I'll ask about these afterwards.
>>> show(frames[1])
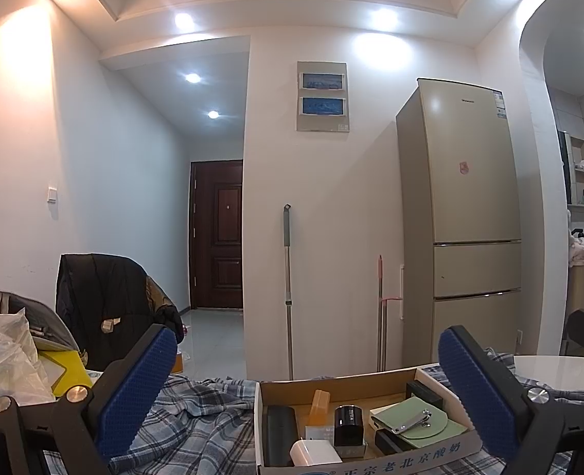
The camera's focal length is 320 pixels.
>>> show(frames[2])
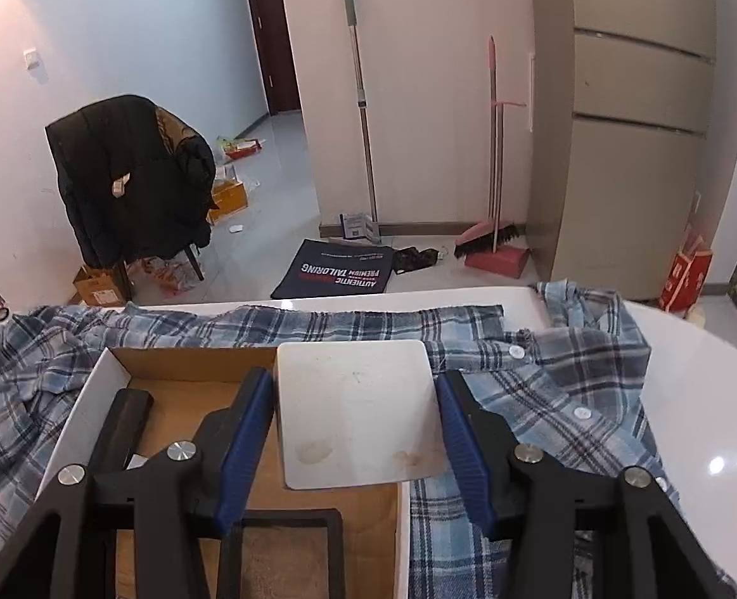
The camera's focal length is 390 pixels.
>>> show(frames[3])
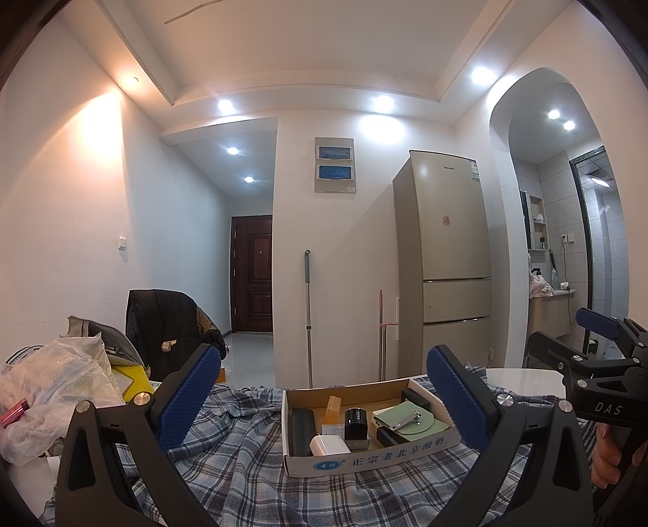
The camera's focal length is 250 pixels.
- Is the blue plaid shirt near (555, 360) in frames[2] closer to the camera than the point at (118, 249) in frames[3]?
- Yes
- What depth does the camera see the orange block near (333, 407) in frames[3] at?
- 0.34 m
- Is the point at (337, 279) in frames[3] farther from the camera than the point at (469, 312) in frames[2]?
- Yes
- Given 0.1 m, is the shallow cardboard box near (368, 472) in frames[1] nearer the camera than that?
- No
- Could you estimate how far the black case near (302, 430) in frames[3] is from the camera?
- 0.31 m
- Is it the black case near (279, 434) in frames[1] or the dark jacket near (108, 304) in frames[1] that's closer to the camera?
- The black case
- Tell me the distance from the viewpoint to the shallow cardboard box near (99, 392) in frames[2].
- 0.25 m
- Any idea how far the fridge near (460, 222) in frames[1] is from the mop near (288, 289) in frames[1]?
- 1.00 m
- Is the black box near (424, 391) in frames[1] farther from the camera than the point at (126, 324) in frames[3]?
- No
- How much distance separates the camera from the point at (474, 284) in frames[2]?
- 1.47 m
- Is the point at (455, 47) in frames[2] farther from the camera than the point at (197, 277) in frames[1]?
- No
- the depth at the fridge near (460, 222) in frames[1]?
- 1.32 m
